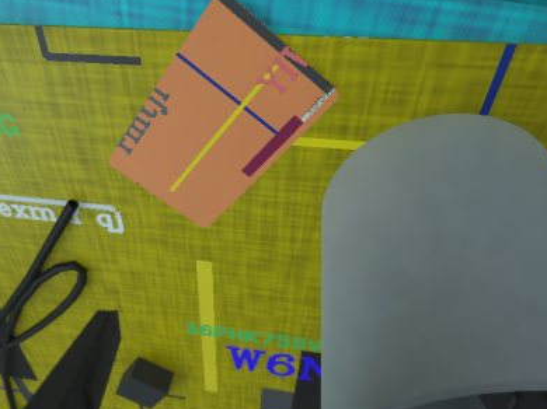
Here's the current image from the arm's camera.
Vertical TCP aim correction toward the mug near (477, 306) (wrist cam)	Up
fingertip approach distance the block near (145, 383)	9.6cm
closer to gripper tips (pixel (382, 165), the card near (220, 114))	Pixel (382, 165)
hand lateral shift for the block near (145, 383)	7.0cm to the left
